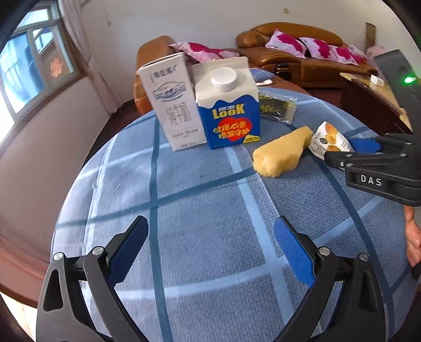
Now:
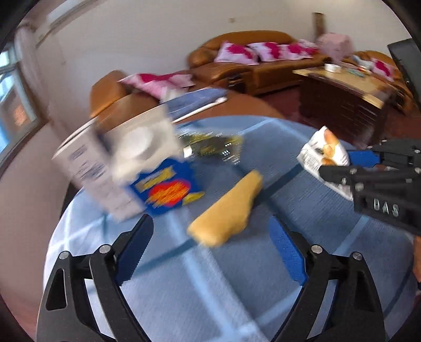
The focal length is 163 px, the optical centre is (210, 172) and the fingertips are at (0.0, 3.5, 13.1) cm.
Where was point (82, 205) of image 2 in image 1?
[132, 134]
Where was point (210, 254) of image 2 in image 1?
[263, 185]
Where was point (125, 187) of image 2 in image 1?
[201, 111]
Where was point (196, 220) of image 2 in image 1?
[260, 147]
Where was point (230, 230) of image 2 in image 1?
[286, 162]
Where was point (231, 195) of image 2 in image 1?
[290, 136]
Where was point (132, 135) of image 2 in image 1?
[220, 70]
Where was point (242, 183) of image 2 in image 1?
[298, 130]
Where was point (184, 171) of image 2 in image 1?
[251, 112]
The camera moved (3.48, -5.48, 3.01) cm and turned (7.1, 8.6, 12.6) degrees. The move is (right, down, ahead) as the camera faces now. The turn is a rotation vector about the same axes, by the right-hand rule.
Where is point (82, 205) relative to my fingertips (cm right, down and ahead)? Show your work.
In image 1: (132, 134)
Lens distortion: too large to triangulate
Depth ~ 22.9 cm
Right of the camera ~ -23.9 cm
Down from the camera ~ 6.1 cm
Offset = (right, down, depth) - fingertips = (-23.9, 6.1, 22.9) - (0.0, 3.5, 13.1) = (-23.9, 2.6, 9.8) cm
Would the fingertips close on that exact spot? no
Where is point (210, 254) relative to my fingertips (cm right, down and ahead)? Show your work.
In image 1: (263, 185)
Lens distortion: too large to triangulate
Depth ~ 14.1 cm
Right of the camera ~ 0.0 cm
Down from the camera ~ 7.8 cm
Offset = (right, down, depth) - fingertips = (0.0, 7.8, 14.1) - (0.0, 3.5, 13.1) = (0.0, 4.3, 1.0) cm
Would the fingertips close on that exact spot? no
